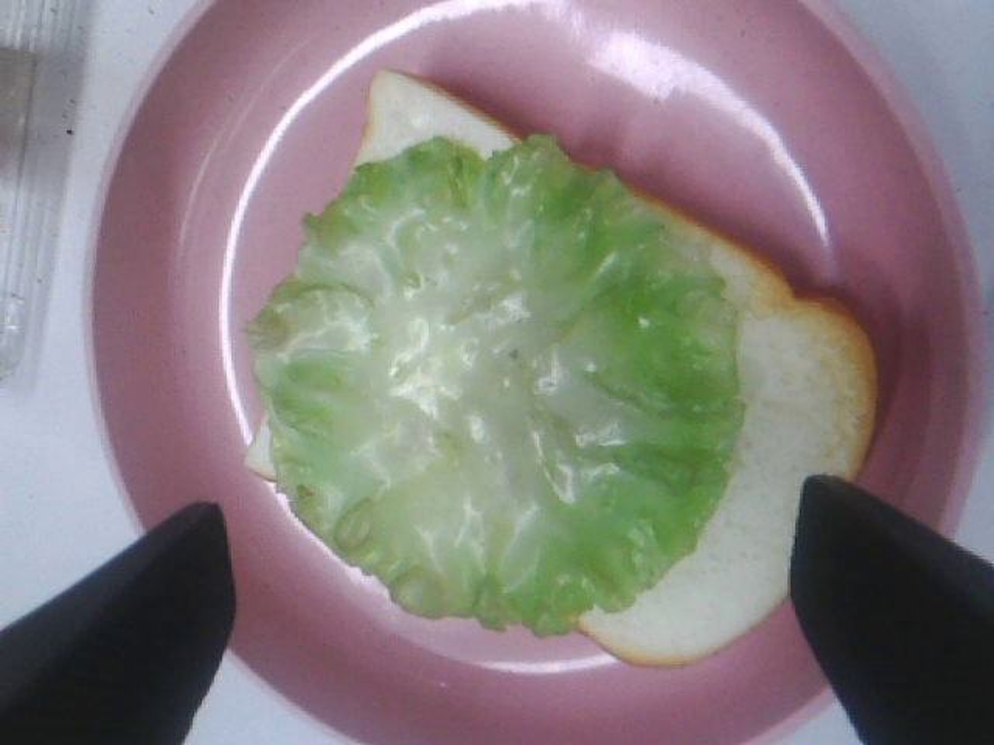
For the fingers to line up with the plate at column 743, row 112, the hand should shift 55 mm to the right.
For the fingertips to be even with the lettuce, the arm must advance 57 mm.
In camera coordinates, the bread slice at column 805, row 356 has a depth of 158 mm.
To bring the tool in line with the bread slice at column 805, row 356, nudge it right.
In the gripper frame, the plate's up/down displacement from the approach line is 59 mm up.
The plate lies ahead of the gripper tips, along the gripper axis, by 74 mm.
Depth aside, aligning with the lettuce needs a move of 2 mm to the right and 3 mm up.
